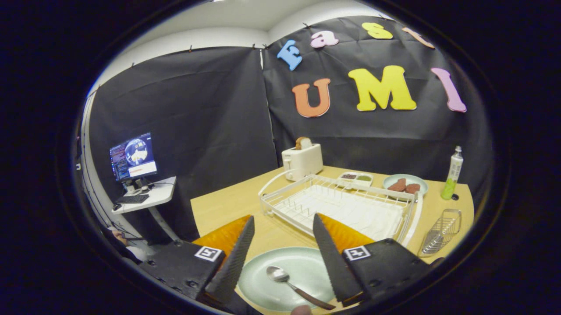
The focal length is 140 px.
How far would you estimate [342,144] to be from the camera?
83.2 centimetres

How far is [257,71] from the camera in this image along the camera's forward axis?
0.964 m

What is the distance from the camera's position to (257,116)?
3.452 feet

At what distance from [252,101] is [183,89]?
0.560 m

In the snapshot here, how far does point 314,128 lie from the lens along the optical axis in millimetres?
950

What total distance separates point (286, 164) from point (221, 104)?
0.680 m

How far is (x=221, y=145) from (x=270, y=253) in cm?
85.0

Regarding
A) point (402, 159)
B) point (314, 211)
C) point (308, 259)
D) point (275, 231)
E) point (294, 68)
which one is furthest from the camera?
point (294, 68)

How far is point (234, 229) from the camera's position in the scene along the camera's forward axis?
0.105m

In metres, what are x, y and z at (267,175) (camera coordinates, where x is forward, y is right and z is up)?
(0.820, -0.102, -0.097)

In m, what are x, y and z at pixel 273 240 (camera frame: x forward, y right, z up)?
(0.310, -0.028, -0.239)

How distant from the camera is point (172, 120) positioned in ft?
2.114

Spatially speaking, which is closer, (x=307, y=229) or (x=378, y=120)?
(x=307, y=229)

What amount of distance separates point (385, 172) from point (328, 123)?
0.505m

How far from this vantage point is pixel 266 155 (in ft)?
3.799

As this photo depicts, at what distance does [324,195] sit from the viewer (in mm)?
491

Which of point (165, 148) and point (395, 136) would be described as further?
point (165, 148)

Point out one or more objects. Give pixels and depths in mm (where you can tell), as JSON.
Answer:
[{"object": "two-part sauce dish", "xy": [356, 177], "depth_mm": 619}, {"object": "pale green plate", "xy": [302, 267]}, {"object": "metal spoon", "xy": [291, 285]}, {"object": "monitor", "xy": [133, 158]}, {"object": "small wire basket", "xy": [442, 236]}, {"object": "green bottle", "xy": [453, 173]}]
